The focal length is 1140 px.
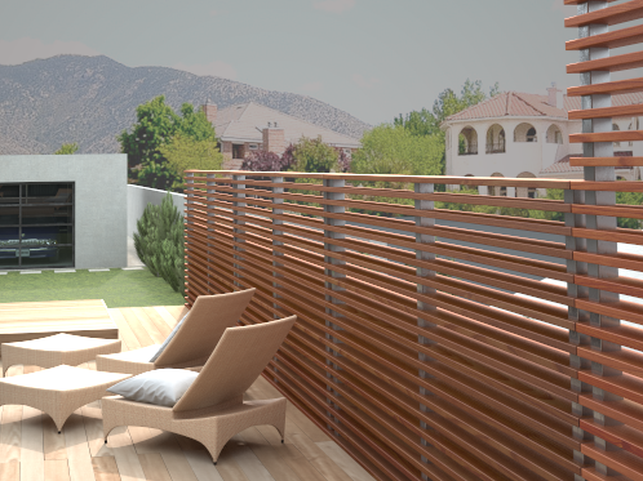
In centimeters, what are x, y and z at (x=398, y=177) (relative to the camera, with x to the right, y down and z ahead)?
(41, -34, 621)

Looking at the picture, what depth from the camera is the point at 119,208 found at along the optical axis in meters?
28.3

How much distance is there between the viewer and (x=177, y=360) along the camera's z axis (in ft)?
30.0

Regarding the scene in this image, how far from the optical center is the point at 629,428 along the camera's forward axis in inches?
164

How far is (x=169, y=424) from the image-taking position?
24.2ft

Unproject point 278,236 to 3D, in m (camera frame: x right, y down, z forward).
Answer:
(-0.35, -0.04, 9.32)

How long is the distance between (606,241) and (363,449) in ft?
10.7

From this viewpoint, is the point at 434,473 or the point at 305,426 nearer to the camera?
the point at 434,473

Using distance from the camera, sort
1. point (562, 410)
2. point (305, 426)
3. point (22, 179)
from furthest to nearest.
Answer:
point (22, 179), point (305, 426), point (562, 410)

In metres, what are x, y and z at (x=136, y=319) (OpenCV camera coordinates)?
(-2.19, 0.92, 13.71)

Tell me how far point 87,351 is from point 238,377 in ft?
8.83

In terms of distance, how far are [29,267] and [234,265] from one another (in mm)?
17592

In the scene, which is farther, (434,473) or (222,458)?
(222,458)

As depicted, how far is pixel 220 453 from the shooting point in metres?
7.47

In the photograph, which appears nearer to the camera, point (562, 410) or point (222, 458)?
point (562, 410)

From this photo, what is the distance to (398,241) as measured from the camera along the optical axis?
6.26 meters

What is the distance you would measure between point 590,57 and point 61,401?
505cm

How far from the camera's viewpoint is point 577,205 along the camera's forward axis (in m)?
4.21

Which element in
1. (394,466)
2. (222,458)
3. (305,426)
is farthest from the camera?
(305,426)

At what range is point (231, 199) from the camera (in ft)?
37.2

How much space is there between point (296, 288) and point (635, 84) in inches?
204

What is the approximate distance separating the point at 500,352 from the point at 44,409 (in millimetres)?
3980

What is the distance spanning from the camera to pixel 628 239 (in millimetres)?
3877
